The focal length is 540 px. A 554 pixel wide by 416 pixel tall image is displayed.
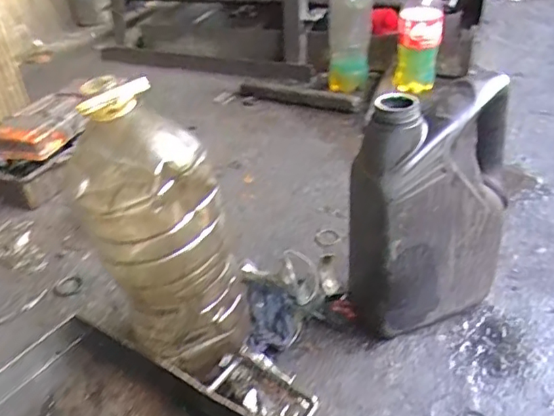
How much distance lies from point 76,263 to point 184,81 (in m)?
0.877

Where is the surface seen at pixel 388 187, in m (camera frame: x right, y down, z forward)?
(0.129, -0.024, 0.622)

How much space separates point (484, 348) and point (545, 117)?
2.566ft

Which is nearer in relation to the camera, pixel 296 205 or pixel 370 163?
pixel 370 163

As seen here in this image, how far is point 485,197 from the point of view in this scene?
702mm

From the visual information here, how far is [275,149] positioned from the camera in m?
1.245

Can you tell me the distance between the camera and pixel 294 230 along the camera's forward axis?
39.80 inches

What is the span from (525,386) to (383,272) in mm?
237

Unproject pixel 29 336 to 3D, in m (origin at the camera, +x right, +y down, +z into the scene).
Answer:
(-0.386, 0.200, 0.840)

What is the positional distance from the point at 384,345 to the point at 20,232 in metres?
0.739

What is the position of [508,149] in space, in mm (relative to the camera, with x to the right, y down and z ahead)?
(504, -127, 1169)

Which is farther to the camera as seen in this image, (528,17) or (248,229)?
(528,17)

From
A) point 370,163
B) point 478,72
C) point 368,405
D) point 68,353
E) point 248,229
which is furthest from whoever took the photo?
point 478,72

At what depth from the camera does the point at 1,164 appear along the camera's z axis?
112.1 cm

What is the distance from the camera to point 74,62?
1896mm

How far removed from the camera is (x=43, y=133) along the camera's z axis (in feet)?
3.548

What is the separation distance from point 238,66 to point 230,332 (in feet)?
3.638

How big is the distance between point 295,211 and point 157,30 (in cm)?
99.0

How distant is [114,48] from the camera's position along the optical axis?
1843 mm

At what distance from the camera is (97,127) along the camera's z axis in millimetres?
567

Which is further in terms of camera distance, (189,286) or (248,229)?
(248,229)

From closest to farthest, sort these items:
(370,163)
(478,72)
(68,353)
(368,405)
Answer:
(370,163) → (368,405) → (68,353) → (478,72)

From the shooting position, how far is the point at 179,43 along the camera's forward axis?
5.617 ft
